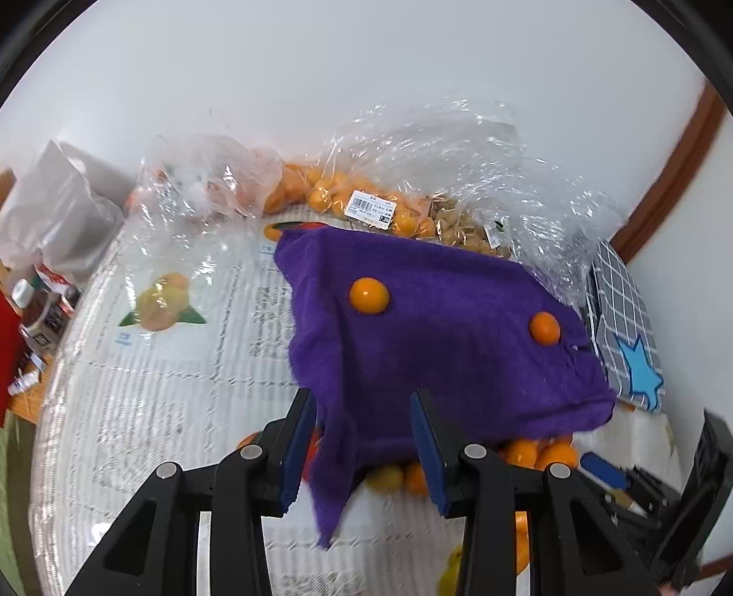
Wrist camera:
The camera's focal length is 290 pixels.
> What's the range from the camera to point (171, 252)? (Unit: millimetres) Roughly is fine.
231 mm
> What depth would a depth sensor at the camera report for point (357, 196)? (Unit: millimetres) Roughly is fine.
353 mm
> How far from the camera would you say point (189, 460) is? (Unit: millimetres) Roughly is fine.
148 mm
> How far is the purple towel at (444, 334) from point (499, 302)? (Unit: millimetres) Roughly is fine.
105 mm
> I'm wondering how far point (129, 371) is from point (171, 252). (Unit: millimetres) Roughly is fine.
117 mm
> Which of the purple towel at (444, 334) and point (389, 554) is at the greater distance from the camera?
the purple towel at (444, 334)
> Give me the range from the camera to point (129, 371). (Unit: millimetres) Roughly is fine.
173 mm
